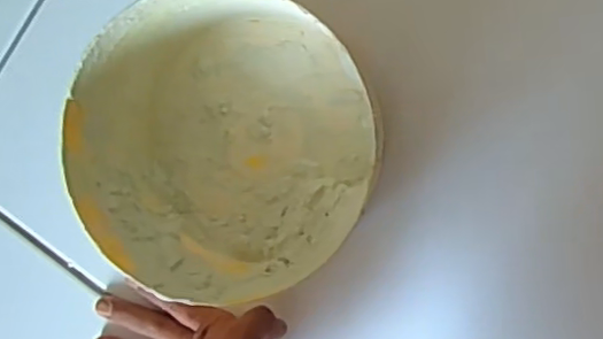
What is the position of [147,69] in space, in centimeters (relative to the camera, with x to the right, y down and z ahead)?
(-9.5, -6.3, 44.1)

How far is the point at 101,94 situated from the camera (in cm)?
41.7

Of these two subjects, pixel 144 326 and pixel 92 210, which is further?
pixel 144 326

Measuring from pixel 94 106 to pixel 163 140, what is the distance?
7.1cm

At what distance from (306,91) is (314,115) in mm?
16

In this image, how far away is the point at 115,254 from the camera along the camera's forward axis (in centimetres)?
40.3

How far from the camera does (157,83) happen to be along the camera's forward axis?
0.46 meters

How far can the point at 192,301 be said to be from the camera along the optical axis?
0.39m

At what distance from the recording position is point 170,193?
47.3 cm

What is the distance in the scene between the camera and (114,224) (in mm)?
412

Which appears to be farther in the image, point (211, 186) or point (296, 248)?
point (211, 186)

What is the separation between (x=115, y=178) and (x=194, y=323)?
111 millimetres

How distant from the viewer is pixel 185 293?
39.3 centimetres

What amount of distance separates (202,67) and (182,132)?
47mm

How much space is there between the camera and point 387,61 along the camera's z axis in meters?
0.45

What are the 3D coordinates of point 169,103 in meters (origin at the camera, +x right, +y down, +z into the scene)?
(-0.087, -0.044, 0.471)

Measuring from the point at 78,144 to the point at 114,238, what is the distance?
0.06 meters

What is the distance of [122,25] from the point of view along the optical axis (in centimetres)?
38.5

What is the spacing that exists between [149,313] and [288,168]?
5.38 inches

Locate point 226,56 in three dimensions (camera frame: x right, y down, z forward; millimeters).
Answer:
(-49, -75, 461)

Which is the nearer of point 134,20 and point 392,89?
point 134,20
